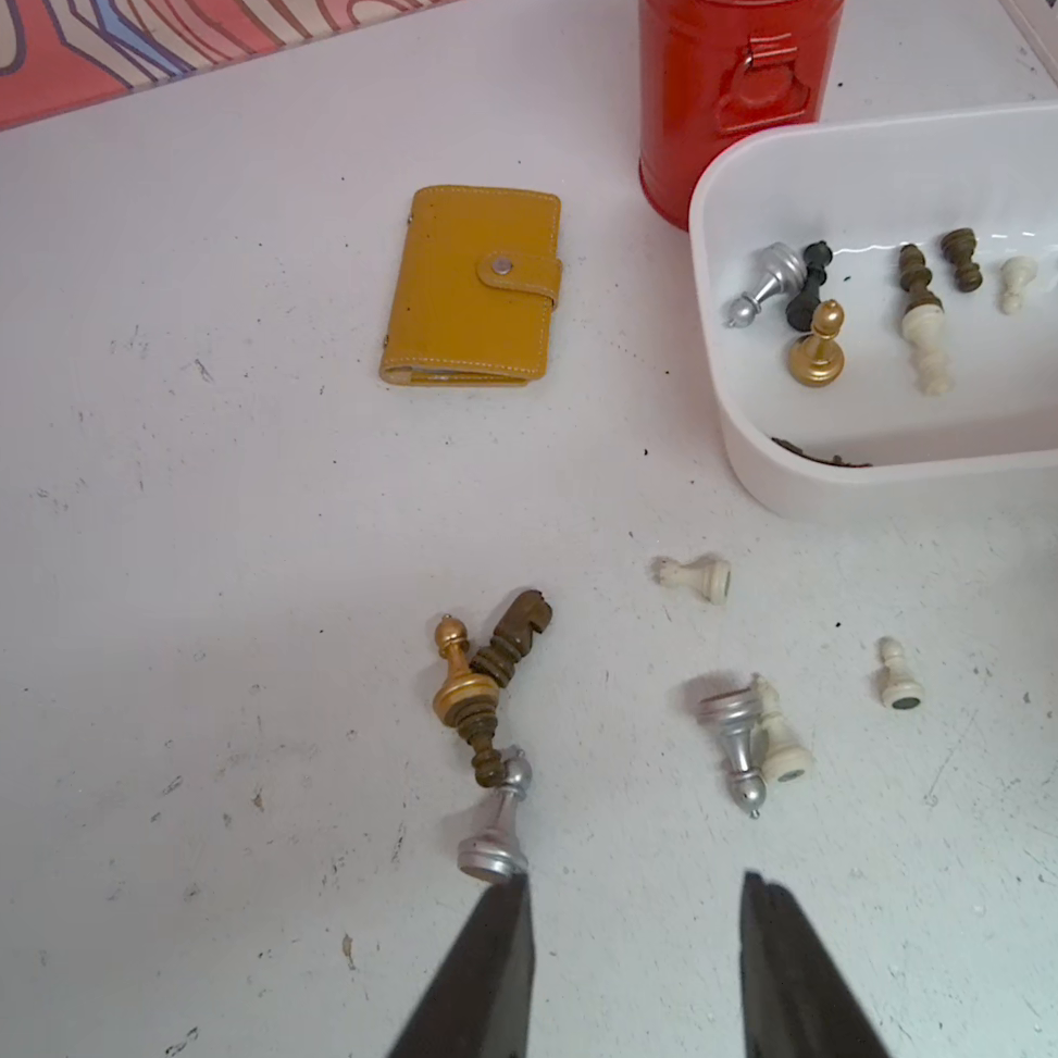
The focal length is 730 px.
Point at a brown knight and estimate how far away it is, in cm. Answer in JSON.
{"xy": [520, 632], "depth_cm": 28.9}
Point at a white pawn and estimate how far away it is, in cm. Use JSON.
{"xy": [694, 580], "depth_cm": 30.2}
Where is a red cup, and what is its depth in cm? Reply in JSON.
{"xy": [746, 41], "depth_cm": 29.4}
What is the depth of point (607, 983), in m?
0.252
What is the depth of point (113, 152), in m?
0.425
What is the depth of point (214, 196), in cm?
40.9
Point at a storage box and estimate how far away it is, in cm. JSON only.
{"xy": [984, 482], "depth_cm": 26.9}
